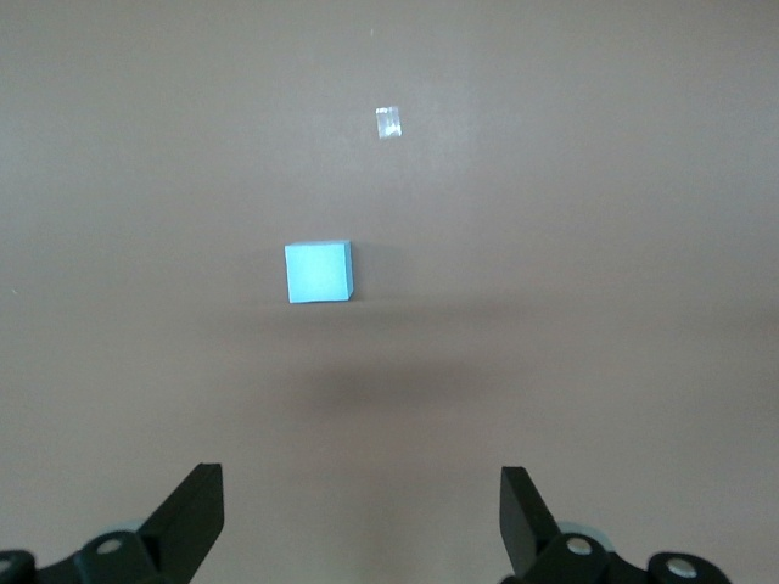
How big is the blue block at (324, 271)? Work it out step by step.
Real size ≈ 7.1 cm
Endpoints: (287, 274), (352, 270)
Size in pixels = sqrt((352 - 287)^2 + (274 - 270)^2) = 65 px
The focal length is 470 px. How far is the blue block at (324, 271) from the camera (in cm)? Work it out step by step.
Depth = focal length * real size / size in pixels = 470 * 7.1 / 65 = 51.3 cm
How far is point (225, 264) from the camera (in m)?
0.56
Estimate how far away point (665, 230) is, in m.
0.55
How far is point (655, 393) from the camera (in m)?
0.59
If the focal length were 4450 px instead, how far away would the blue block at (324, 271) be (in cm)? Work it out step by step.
Depth = focal length * real size / size in pixels = 4450 * 7.1 / 65 = 486.1 cm
